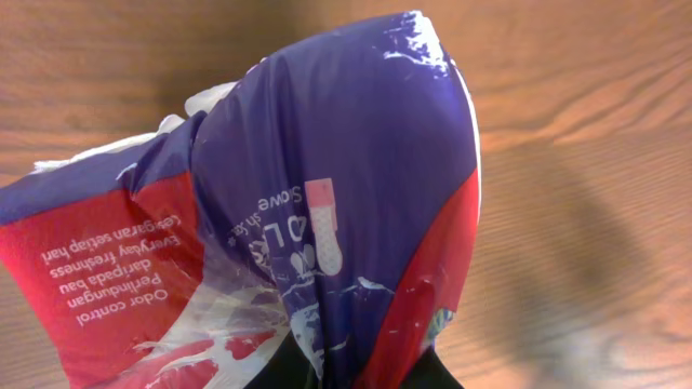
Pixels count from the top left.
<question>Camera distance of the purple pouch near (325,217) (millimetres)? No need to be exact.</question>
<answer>64 mm</answer>
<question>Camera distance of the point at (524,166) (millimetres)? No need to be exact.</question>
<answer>283 mm</answer>
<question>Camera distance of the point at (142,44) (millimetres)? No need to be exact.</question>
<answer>195 mm</answer>
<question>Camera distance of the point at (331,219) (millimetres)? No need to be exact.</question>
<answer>64 mm</answer>
